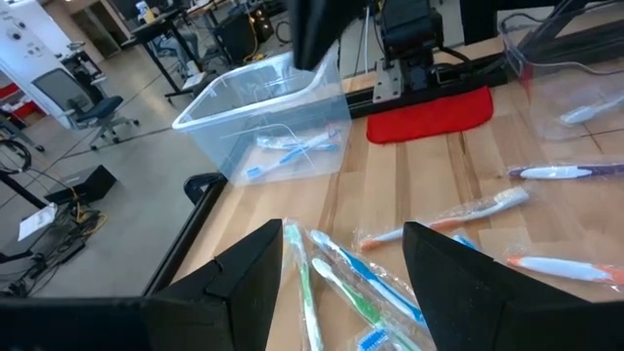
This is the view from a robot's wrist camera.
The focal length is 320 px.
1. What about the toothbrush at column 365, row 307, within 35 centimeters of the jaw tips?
yes
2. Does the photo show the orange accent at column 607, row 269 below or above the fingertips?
The orange accent at column 607, row 269 appears below the fingertips in the photo.
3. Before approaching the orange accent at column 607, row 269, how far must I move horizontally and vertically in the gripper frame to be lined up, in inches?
It's 8.9 inches to the right and 3.9 inches down.
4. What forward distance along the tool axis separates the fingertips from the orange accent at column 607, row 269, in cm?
11.7 centimeters from the fingertips.
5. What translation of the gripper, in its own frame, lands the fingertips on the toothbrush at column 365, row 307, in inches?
The fingertips will meet the toothbrush at column 365, row 307 after a gripper-frame move of 1.5 inches to the right, 6.6 inches down and 5.9 inches forward.
